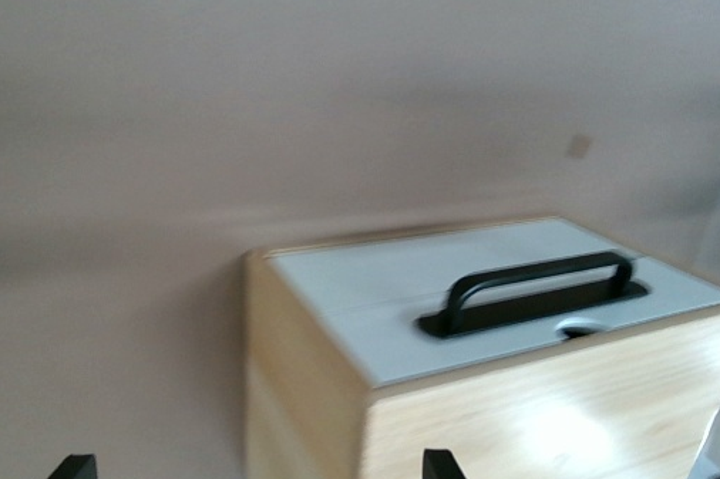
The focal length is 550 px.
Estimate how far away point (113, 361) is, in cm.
44.6
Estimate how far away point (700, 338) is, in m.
0.390
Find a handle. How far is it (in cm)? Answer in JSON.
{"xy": [537, 296], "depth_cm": 38.5}
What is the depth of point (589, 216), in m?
0.608
